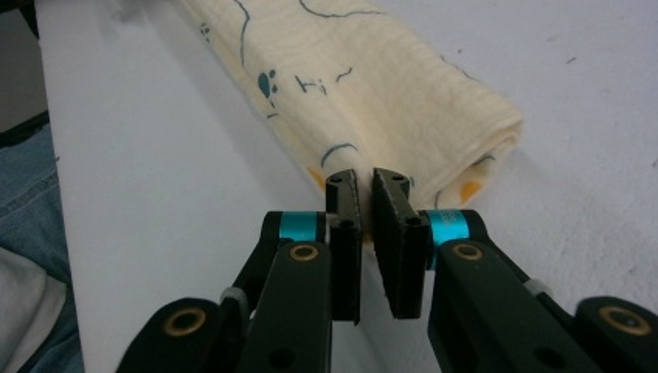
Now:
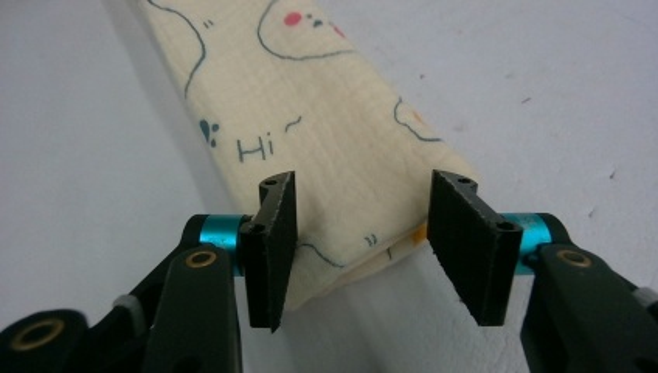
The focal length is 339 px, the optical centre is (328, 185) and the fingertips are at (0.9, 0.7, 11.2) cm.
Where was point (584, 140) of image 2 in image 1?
[641, 91]
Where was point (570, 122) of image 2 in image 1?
[623, 75]
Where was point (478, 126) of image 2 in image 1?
[523, 91]
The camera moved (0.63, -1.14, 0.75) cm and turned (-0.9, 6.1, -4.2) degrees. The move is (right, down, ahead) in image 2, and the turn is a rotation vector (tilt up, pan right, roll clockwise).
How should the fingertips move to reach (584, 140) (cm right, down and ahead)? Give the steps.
Match in image 1: (641, 91)
Lens distortion: small
Without the rotation = (641, 91) rotated by (0.9, -6.1, 4.2) degrees = (586, 114)
Parallax in y = 114 - 140 = -26 px
Pixels from centre = 114 - 185 = -71 px
Depth = (focal length * move down - pixels from centre * move ahead) / parallax = (339 * (-1.14) - (-71) * 0.75) / (-26) = (-386.46 - (-53.25)) / (-26) = -333.21 / (-26) = 12.8 cm
Right of the camera = (x - centre x) * depth / focal length = (584 - 328) * 12.8 / 339 = 9.7 cm
Down from the camera = (y - centre y) * depth / focal length = (140 - 185) * 12.8 / 339 = -1.7 cm
Offset = (right, down, depth) - fingertips = (9.7, -1.7, 12.8) - (0.9, 0.7, 11.2) = (8.8, -2.4, 1.6) cm
Between the fingers? no
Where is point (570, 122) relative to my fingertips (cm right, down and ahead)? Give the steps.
Match in image 1: (623, 75)
Lens distortion: small
Without the rotation = (623, 75) rotated by (0.9, -6.1, 4.2) degrees = (573, 97)
Parallax in y = 97 - 122 = -25 px
Pixels from centre = 97 - 185 = -88 px
Depth = (focal length * move down - pixels from centre * move ahead) / parallax = (339 * (-1.14) - (-88) * 0.75) / (-25) = (-386.46 - (-66)) / (-25) = -320.46 / (-25) = 12.8 cm
Right of the camera = (x - centre x) * depth / focal length = (570 - 328) * 12.8 / 339 = 9.1 cm
Down from the camera = (y - centre y) * depth / focal length = (122 - 185) * 12.8 / 339 = -2.4 cm
Offset = (right, down, depth) - fingertips = (9.1, -2.4, 12.8) - (0.9, 0.7, 11.2) = (8.2, -3.1, 1.6) cm
Between the fingers? no
